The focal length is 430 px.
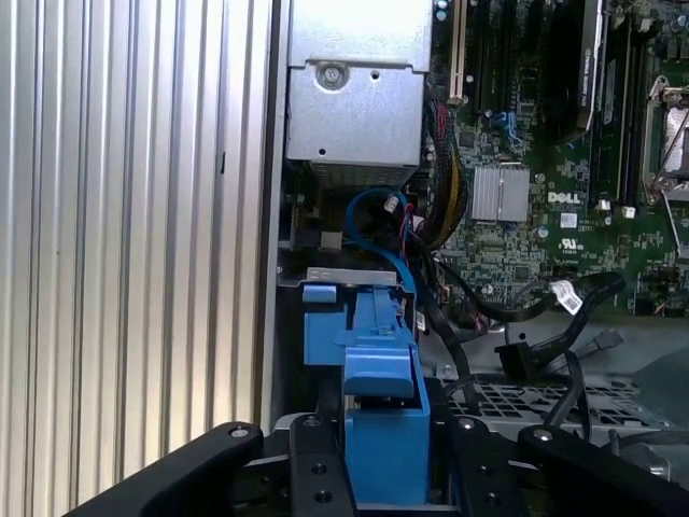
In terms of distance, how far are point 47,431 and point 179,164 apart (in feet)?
0.863

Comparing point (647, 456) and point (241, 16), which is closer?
point (647, 456)

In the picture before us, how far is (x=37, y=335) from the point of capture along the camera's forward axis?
37.1 centimetres

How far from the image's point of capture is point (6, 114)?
363 mm

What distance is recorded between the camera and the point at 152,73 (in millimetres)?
362

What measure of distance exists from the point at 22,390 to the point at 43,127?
0.757 ft

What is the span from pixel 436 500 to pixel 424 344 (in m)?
0.248

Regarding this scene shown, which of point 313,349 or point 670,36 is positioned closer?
point 313,349

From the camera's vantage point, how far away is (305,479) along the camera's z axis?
0.286ft

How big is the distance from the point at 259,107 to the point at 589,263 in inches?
11.93

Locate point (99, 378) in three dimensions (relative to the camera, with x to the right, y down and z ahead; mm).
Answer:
(-217, 101, 372)

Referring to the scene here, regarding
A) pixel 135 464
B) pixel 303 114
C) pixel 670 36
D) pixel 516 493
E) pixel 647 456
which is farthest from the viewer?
pixel 135 464

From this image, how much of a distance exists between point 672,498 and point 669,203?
1.099ft

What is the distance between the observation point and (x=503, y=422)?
0.874 ft

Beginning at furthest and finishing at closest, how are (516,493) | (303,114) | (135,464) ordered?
(135,464)
(303,114)
(516,493)

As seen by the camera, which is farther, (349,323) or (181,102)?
(181,102)

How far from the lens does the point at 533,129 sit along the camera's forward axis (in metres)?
0.336

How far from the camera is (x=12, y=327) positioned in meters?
0.370

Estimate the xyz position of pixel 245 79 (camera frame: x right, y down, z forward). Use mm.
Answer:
(-85, -158, 363)

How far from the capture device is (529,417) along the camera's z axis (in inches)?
10.87

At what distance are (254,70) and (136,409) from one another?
0.314 meters

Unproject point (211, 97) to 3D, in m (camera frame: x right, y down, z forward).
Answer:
(-0.115, -0.143, 0.363)

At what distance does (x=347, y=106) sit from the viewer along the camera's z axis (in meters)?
0.197
